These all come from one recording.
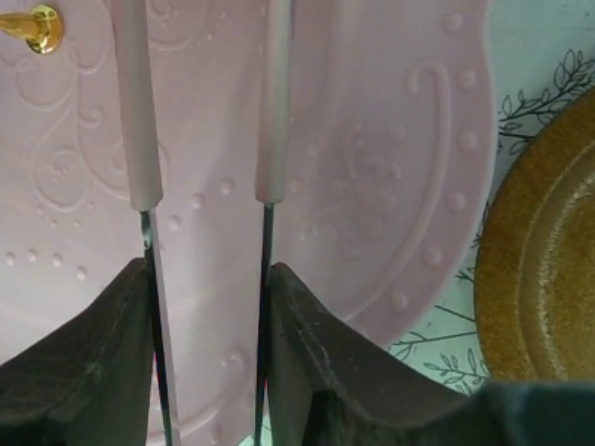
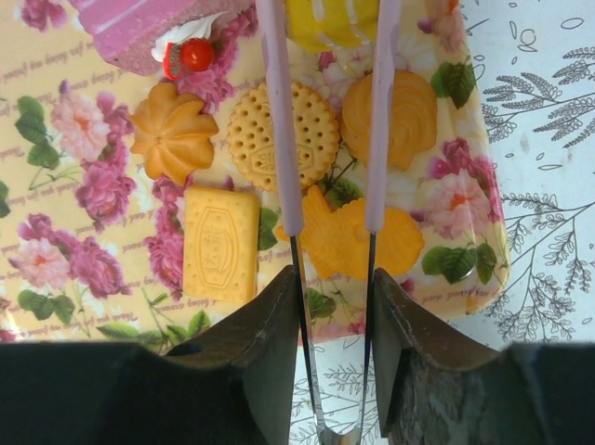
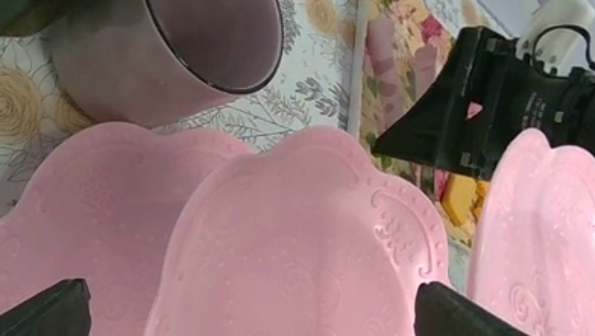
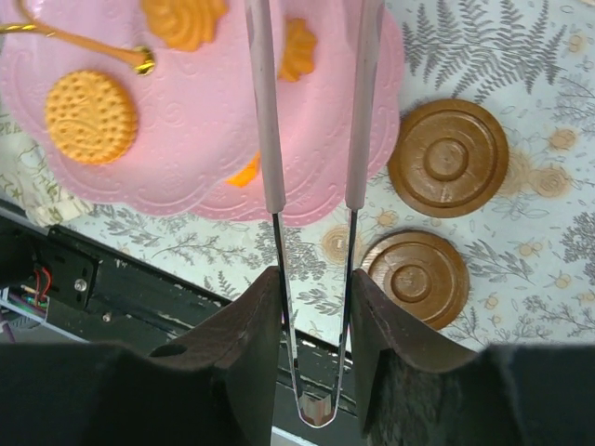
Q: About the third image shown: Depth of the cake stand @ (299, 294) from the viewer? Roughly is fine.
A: Approx. 261 mm
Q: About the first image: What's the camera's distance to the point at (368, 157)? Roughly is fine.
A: Approx. 152 mm
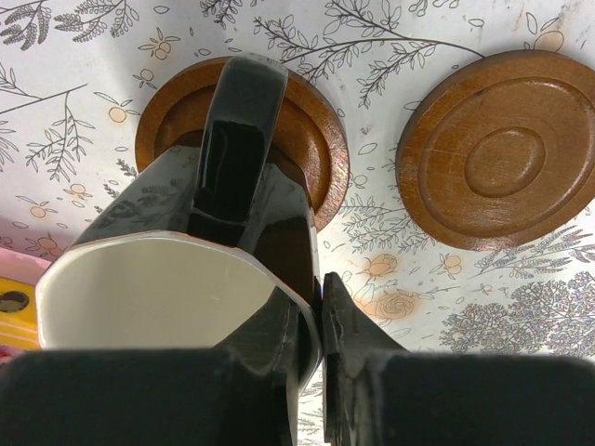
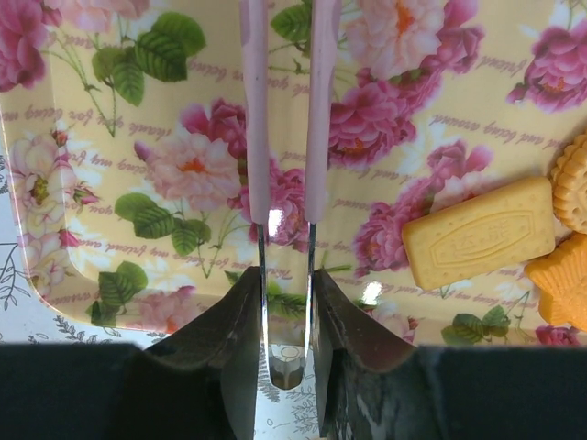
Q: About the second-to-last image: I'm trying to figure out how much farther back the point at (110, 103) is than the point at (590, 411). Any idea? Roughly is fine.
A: Approx. 172 mm
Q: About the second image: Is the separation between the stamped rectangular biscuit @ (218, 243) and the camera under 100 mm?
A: No
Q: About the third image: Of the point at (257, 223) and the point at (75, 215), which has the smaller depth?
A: The point at (257, 223)
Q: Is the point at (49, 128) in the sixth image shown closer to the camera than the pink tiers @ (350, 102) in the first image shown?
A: Yes
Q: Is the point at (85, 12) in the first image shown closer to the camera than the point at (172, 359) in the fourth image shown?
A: No
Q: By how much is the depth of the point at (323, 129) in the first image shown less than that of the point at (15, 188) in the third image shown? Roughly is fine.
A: 137 mm
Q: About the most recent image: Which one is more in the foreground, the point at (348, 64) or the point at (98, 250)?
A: The point at (348, 64)
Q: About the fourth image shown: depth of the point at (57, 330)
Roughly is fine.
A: Approx. 520 mm
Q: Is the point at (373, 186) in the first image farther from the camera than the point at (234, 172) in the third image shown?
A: No
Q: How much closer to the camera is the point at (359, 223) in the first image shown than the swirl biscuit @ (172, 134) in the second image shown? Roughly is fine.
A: 29 mm
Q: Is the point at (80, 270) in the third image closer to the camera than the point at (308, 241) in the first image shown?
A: No
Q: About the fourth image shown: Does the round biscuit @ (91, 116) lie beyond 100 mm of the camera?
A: Yes
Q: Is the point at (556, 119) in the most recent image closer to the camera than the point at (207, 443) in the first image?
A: Yes
